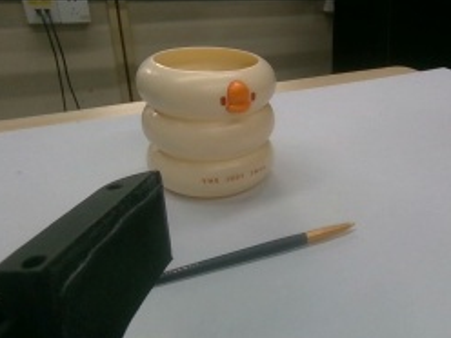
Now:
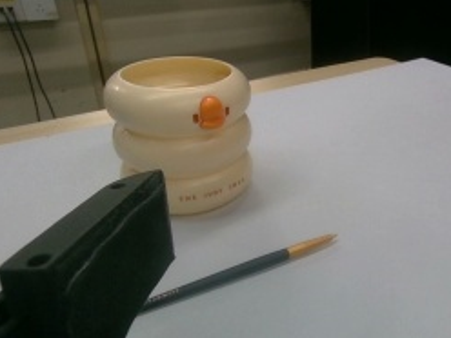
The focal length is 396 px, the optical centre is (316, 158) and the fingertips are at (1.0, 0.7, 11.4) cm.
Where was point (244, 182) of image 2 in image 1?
[265, 170]
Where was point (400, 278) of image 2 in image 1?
[416, 267]
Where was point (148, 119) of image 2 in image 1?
[177, 99]
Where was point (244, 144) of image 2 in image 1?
[267, 133]
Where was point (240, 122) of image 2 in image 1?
[264, 111]
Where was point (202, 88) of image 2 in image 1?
[231, 73]
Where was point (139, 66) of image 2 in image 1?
[170, 53]
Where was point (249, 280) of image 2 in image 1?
[266, 261]
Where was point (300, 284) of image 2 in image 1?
[314, 269]
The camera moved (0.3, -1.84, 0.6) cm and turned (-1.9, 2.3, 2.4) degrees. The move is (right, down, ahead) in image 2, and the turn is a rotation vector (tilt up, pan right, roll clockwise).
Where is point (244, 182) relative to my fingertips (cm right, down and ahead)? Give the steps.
Same point in image 1: (265, 170)
Lens distortion: small
Corrected for the turn = (265, 170) rotated by (1.9, -2.3, -2.4) degrees = (249, 159)
Parallax in y = 159 - 182 = -23 px
Pixels from centre = 159 - 158 = 1 px
Depth = (focal length · move down - pixels from centre · move ahead) / parallax = (396 · (-1.84) - 1 · 0.6) / (-23) = (-728.64 - 0.6) / (-23) = -729.24 / (-23) = 31.7 cm
Right of the camera = (x - centre x) · depth / focal length = (244 - 316) · 31.7 / 396 = -5.8 cm
Down from the camera = (y - centre y) · depth / focal length = (182 - 158) · 31.7 / 396 = 1.9 cm
Offset = (right, down, depth) - fingertips = (-5.8, 1.9, 31.7) - (1.0, 0.7, 11.4) = (-6.8, 1.2, 20.3) cm
If I closed now, would that point be between the fingertips? no
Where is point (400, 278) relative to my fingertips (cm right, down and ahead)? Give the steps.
Same point in image 1: (416, 267)
Lens distortion: small
Corrected for the turn = (416, 267) rotated by (1.9, -2.3, -2.4) degrees = (403, 248)
Parallax in y = 248 - 278 = -30 px
Pixels from centre = 248 - 158 = 90 px
Depth = (focal length · move down - pixels from centre · move ahead) / parallax = (396 · (-1.84) - 90 · 0.6) / (-30) = (-728.64 - 54) / (-30) = -782.64 / (-30) = 26.1 cm
Right of the camera = (x - centre x) · depth / focal length = (400 - 316) · 26.1 / 396 = 5.5 cm
Down from the camera = (y - centre y) · depth / focal length = (278 - 158) · 26.1 / 396 = 7.9 cm
Offset = (right, down, depth) - fingertips = (5.5, 7.9, 26.1) - (1.0, 0.7, 11.4) = (4.5, 7.2, 14.7) cm
If I closed now, would that point be between the fingertips? no
